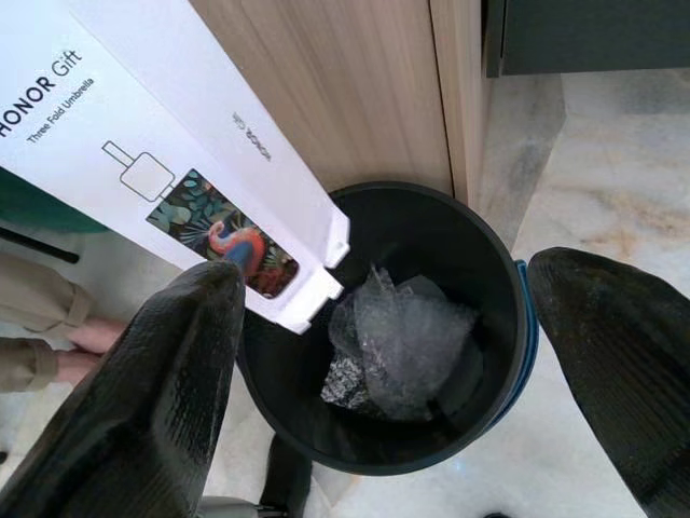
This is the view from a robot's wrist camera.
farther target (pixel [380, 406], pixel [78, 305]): Pixel [78, 305].
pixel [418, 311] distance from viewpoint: 62.6cm.
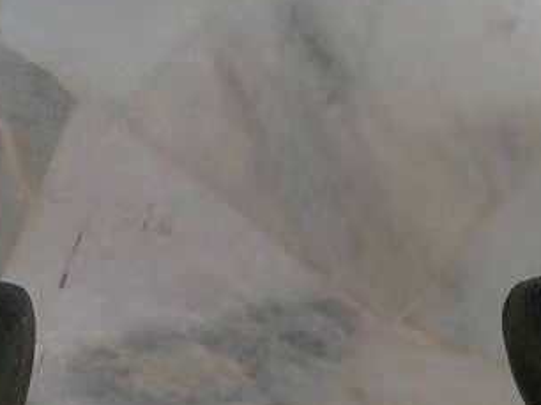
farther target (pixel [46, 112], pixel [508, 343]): Pixel [46, 112].
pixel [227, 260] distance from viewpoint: 65.7cm.
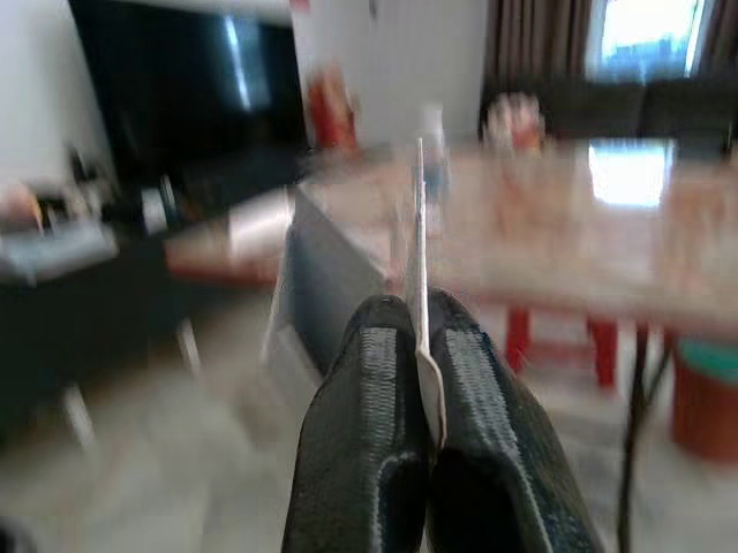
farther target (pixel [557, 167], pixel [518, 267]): Pixel [557, 167].
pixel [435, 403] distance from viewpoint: 6.1cm.
